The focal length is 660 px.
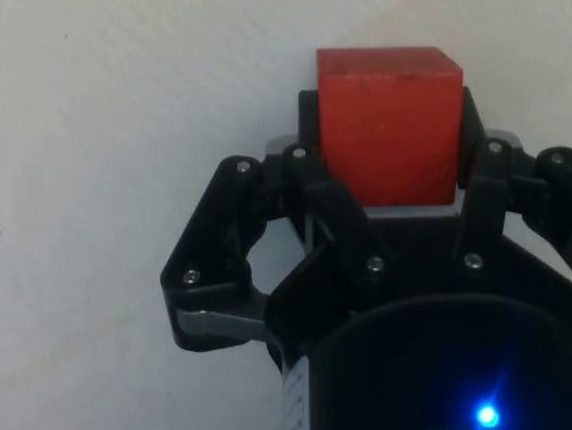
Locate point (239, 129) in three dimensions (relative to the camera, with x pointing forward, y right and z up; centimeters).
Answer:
(29.4, -2.1, 3.8)

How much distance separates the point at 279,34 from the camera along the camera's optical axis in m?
0.277

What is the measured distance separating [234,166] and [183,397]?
194 mm

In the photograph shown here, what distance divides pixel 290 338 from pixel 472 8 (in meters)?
0.187

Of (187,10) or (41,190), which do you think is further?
(41,190)

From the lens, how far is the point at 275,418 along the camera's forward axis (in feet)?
1.166

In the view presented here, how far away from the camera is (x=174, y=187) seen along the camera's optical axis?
12.03 inches

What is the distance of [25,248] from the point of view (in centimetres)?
32.0

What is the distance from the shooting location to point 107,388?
13.79 inches

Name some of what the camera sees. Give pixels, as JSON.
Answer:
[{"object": "cube", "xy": [392, 102]}]

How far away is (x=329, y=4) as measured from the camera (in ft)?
0.892

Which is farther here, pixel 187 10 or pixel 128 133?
pixel 128 133

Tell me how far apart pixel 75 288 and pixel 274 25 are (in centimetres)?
15.9

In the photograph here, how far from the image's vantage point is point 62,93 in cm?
29.0

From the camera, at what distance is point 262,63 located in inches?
11.11

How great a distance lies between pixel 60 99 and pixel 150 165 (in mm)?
47

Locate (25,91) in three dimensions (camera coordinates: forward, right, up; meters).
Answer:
(0.290, -0.112, 0.053)

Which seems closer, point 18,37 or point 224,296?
point 224,296
